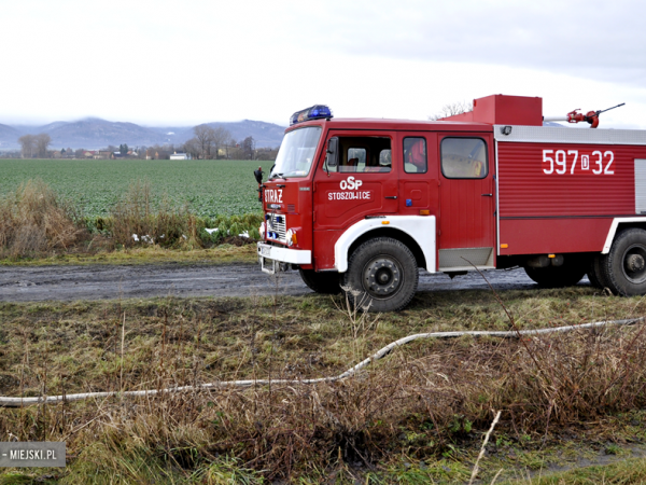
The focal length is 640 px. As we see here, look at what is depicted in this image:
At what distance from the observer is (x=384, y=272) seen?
329 inches

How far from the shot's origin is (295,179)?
830cm

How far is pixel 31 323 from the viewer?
7.36 meters

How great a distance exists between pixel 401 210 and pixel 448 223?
74 centimetres

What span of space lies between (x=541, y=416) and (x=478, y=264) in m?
4.78

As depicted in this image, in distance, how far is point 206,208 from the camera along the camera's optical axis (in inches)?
915

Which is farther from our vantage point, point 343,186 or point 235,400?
point 343,186

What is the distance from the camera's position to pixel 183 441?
395 cm

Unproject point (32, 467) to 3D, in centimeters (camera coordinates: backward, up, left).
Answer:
(-381, -131, 169)

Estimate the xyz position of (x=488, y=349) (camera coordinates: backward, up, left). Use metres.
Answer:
(-5.53, -0.93, -1.44)

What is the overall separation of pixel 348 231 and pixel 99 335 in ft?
10.4

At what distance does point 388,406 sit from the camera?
4.19 m

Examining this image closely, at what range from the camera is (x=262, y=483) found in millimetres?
3565

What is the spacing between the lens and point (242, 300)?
8932 millimetres

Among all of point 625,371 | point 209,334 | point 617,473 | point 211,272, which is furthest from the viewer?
point 211,272

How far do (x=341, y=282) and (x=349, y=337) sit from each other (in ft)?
4.91

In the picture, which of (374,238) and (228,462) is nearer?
(228,462)

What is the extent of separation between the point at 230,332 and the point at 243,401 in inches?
111

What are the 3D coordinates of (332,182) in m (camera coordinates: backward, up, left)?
(-8.15, 0.76, -0.12)

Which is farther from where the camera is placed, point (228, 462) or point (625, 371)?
point (625, 371)

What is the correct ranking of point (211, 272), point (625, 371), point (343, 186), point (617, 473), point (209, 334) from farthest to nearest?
point (211, 272)
point (343, 186)
point (209, 334)
point (625, 371)
point (617, 473)

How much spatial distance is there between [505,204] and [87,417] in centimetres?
637

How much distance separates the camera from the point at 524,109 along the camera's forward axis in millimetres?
9177
